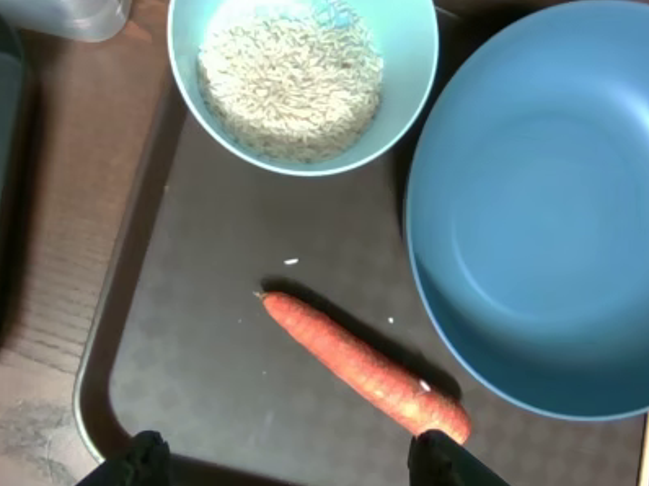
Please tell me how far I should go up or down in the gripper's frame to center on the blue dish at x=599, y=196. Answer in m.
0.021 down
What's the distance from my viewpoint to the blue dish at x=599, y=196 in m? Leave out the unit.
0.299
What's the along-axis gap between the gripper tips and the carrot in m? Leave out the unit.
0.147
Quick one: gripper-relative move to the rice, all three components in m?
0.002 right / 0.049 up / 0.208 forward
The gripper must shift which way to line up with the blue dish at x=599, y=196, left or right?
right
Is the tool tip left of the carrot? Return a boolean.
true
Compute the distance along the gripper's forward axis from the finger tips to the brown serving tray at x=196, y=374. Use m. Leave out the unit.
0.157
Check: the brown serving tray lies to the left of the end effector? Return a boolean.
true
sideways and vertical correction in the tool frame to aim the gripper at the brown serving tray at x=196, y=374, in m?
0.047 left / 0.100 down
